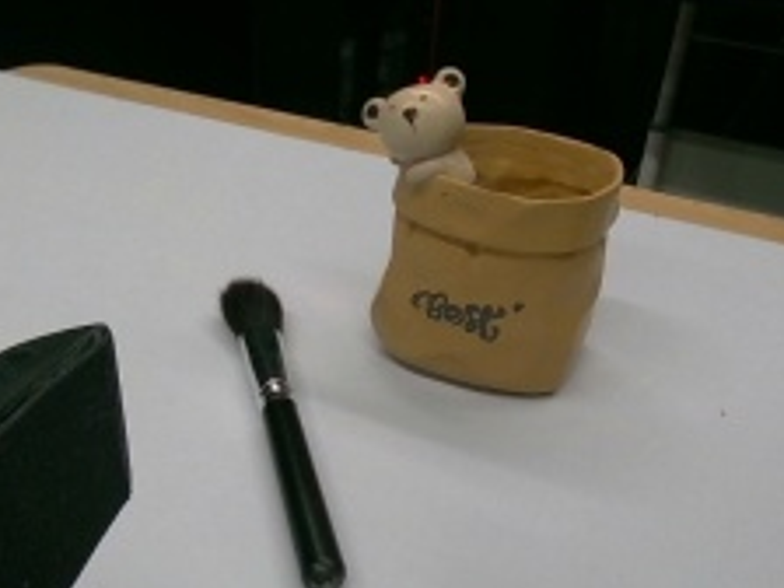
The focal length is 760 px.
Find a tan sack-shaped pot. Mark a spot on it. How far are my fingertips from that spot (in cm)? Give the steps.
Where the fingertips would meet: at (484, 379), depth ≈ 11.2 cm
Tan sack-shaped pot: at (491, 281), depth ≈ 25.0 cm
Ahead = object depth − fingertip depth = 25.0 − 11.2 = 13.8 cm
Right of the fingertips ≈ 1.4 cm
Down from the fingertips ≈ -2.2 cm
Total distance = √(ahead² + right² + down²) = √(13.8² + 1.4² + (-2.2)²) = 14.0 cm
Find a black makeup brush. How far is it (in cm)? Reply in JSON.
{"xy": [250, 302], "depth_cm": 29.3}
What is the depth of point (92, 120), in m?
0.519
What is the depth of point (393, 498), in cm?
23.0
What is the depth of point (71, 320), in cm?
30.5
